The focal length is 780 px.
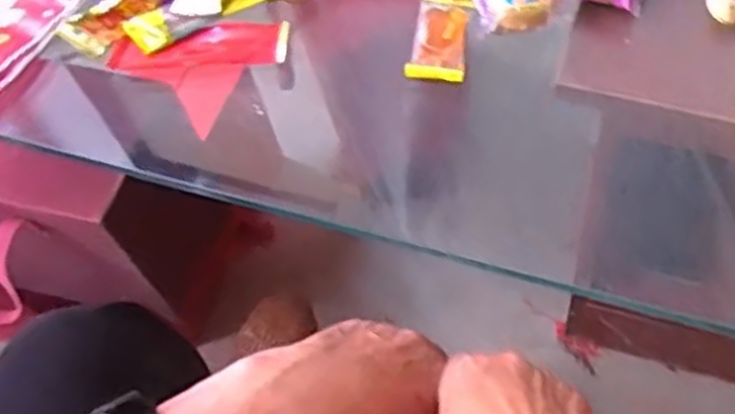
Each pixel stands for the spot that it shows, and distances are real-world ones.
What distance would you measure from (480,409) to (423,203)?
672 millimetres

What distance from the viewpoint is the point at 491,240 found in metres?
1.015

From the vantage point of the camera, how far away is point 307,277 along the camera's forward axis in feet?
3.330

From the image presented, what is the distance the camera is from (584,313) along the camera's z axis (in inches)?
32.94

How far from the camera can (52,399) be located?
1.380 ft

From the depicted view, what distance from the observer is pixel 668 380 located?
0.846 meters

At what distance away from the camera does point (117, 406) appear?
36.4 cm

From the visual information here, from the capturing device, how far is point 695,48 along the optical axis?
1.558 feet

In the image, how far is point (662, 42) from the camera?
47.7 cm

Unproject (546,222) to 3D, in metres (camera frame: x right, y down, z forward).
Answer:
(0.231, 0.019, 0.982)

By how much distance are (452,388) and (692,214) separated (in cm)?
48.1

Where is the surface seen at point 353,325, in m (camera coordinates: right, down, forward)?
(-0.005, 0.062, 0.438)

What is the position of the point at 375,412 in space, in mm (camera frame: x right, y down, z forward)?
(7, 94, 384)

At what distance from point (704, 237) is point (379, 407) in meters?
0.513

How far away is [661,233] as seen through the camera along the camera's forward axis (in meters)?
0.773
